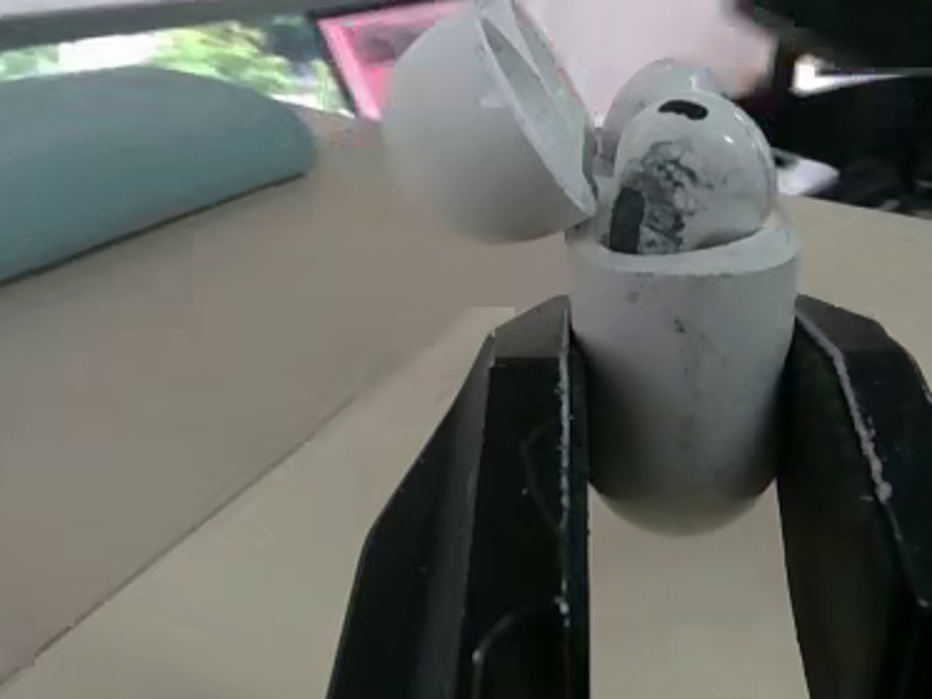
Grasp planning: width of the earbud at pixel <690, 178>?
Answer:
Roughly 13mm
